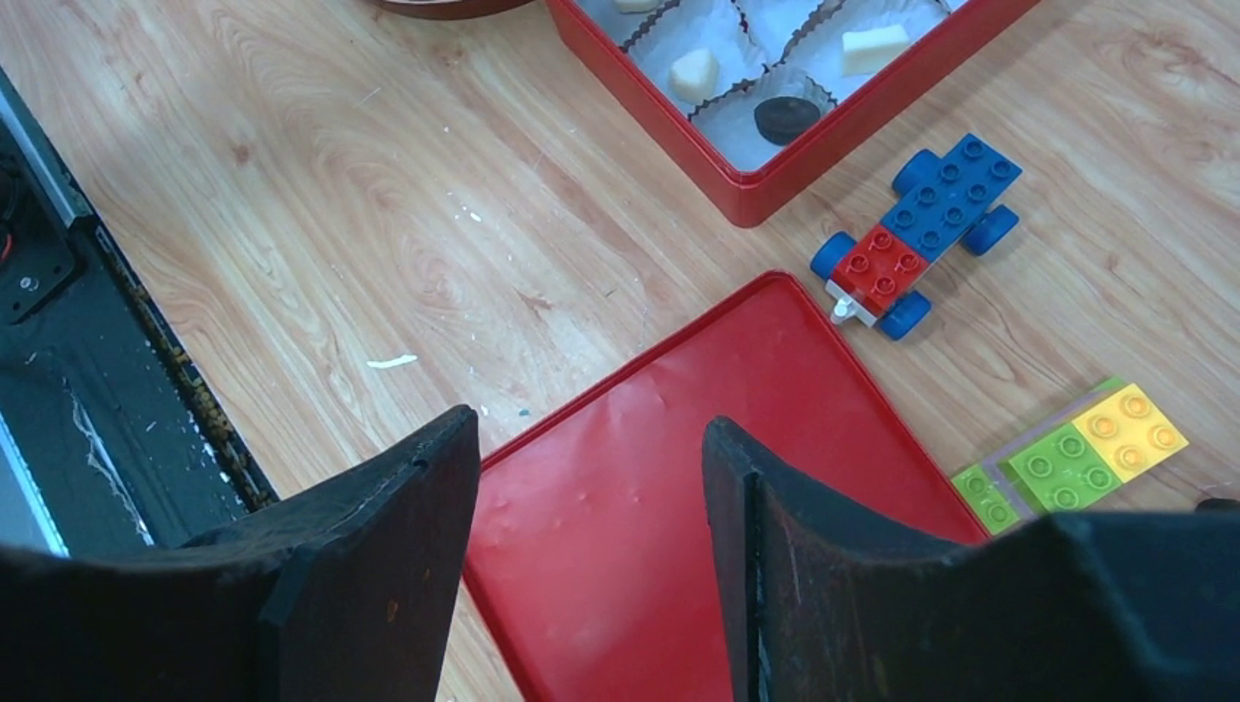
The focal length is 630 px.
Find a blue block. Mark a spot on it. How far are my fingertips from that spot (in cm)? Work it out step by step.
Where the fingertips would meet: at (588, 423), depth ≈ 14.9 cm
Blue block: at (945, 204), depth ≈ 30.3 cm
Forward = object depth - fingertip depth = 30.3 - 14.9 = 15.4 cm
Right of the fingertips ≈ 16.7 cm
Down from the fingertips ≈ -8.8 cm
Straight-line distance = √(forward² + right² + down²) = √(15.4² + 16.7² + (-8.8)²) = 24.4 cm
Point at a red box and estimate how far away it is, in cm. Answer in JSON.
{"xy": [750, 193], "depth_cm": 32.3}
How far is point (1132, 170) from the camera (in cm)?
33.2
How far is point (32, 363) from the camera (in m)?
0.449
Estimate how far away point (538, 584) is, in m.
0.349
